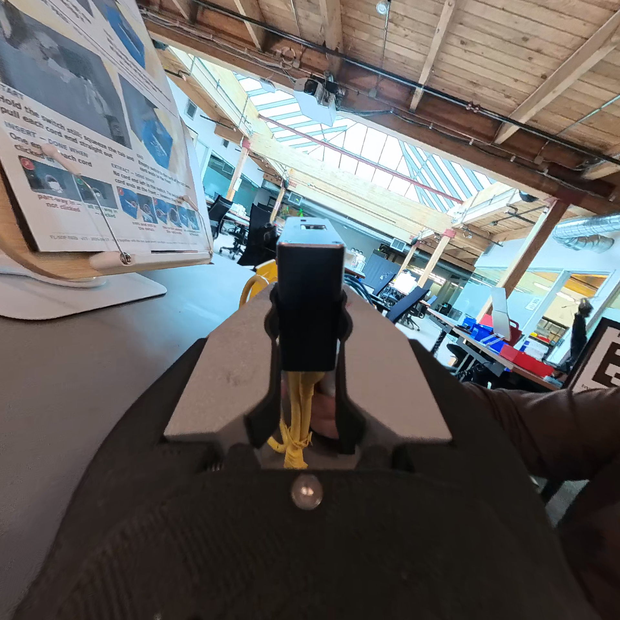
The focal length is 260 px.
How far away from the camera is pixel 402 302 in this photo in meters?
2.503

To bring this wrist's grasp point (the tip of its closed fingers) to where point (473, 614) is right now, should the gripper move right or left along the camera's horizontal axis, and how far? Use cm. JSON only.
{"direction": "right", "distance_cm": 2.4}

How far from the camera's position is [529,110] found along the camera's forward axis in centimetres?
290.3

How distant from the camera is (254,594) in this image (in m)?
0.039

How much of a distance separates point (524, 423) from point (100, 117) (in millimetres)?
648

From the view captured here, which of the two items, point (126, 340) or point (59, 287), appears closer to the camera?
point (126, 340)

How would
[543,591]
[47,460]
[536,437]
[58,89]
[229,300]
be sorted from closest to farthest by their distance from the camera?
[543,591] < [47,460] < [58,89] < [536,437] < [229,300]

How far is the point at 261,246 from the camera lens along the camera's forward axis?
2203mm

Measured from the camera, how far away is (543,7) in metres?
2.200

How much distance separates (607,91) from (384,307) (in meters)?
3.218

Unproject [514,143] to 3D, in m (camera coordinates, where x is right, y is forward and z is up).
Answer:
(2.815, 3.574, 2.283)

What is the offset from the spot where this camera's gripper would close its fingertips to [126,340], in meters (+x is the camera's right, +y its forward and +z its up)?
(-0.201, 0.132, -0.048)

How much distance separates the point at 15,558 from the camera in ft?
0.378

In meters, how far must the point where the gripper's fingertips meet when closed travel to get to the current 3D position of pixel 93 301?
0.313

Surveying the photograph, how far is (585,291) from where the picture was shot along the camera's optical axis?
4.409 metres

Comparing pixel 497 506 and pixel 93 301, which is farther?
pixel 93 301

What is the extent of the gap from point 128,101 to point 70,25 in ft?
0.218

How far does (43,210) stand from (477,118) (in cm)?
490.2

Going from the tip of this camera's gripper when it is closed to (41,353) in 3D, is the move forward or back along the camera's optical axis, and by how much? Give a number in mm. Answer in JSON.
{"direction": "forward", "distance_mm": 70}

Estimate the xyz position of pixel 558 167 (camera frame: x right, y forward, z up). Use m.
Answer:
(3.418, 3.583, 1.964)

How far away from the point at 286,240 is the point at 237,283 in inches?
24.62

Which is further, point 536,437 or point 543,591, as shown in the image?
point 536,437

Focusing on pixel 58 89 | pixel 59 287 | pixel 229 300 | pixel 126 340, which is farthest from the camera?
pixel 229 300

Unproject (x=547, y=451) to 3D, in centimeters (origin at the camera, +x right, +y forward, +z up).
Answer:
(33.4, 36.6, -19.9)

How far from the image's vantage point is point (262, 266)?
0.500 metres

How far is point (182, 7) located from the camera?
12.384ft

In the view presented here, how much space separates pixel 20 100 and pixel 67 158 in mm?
39
